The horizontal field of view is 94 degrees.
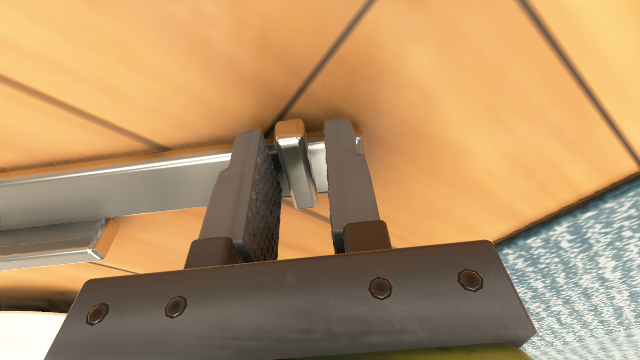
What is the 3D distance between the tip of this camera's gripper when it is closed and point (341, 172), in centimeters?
4.0

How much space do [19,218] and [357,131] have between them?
0.175 m

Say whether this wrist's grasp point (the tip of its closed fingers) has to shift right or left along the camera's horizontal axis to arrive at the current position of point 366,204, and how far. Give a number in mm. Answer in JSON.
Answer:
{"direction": "right", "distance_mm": 21}

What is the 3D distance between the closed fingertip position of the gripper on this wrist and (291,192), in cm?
1.6

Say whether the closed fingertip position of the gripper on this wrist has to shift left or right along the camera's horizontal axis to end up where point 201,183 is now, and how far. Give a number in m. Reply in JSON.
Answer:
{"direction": "left", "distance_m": 0.047}

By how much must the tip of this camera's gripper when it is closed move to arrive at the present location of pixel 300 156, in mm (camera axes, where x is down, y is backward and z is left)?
(0, 12, -1)

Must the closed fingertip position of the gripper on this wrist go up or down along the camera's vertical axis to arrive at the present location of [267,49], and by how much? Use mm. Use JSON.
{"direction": "up", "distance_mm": 37}

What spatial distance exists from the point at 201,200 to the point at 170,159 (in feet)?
0.088

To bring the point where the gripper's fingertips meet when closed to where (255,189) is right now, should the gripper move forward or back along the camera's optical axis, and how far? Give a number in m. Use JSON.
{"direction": "back", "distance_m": 0.030}

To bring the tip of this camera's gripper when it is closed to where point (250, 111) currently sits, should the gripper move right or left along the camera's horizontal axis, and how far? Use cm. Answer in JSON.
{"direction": "left", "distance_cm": 2.0}

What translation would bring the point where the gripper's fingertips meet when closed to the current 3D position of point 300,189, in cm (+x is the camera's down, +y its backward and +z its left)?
(1.3, -0.2, 0.0)

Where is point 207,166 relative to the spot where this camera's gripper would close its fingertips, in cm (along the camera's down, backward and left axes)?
(0.3, -0.1, 4.1)

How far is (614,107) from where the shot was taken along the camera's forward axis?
0.129m

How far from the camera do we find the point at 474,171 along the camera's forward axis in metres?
0.155

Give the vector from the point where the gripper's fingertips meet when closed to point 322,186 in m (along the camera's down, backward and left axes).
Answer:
(0.012, -0.013, -0.010)

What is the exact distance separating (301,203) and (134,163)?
7.5cm

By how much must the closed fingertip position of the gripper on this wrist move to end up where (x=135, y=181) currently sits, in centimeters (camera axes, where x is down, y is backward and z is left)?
(1.0, -0.6, 7.6)

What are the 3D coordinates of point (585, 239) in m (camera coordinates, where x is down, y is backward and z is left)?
(0.038, -0.192, -0.170)

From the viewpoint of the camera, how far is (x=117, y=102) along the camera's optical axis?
4.68 inches

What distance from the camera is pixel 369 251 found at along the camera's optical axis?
68mm
